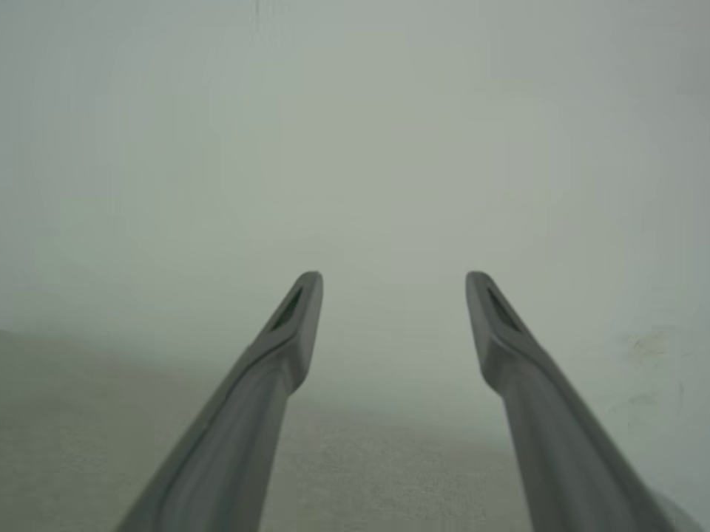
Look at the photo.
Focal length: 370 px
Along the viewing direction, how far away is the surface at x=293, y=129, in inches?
21.6

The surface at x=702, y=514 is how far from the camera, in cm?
51.9

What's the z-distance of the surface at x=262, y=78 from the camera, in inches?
21.5

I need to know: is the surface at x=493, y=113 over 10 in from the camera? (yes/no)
yes

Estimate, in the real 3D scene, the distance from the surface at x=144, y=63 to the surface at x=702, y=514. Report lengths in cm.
117.3

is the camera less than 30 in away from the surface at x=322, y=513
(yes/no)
yes

